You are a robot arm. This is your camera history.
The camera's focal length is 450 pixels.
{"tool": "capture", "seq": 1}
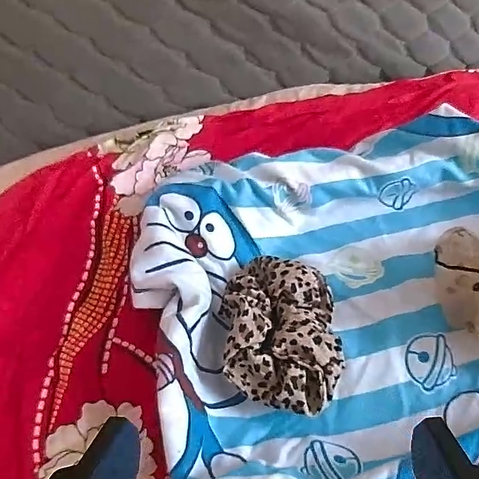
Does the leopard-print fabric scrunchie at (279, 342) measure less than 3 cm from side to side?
nope
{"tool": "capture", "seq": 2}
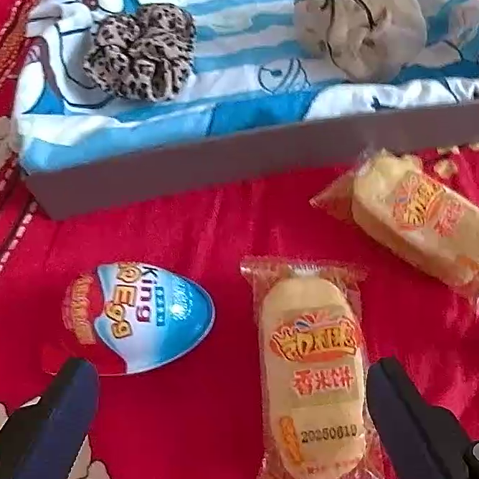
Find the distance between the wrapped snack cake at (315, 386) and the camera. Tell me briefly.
Maybe 15.9 cm.
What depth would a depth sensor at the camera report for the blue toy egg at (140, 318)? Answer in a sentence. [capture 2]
The blue toy egg at (140, 318) sits about 16.8 cm away.
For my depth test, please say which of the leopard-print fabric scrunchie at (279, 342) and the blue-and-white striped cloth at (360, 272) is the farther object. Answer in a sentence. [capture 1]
The blue-and-white striped cloth, it's more distant.
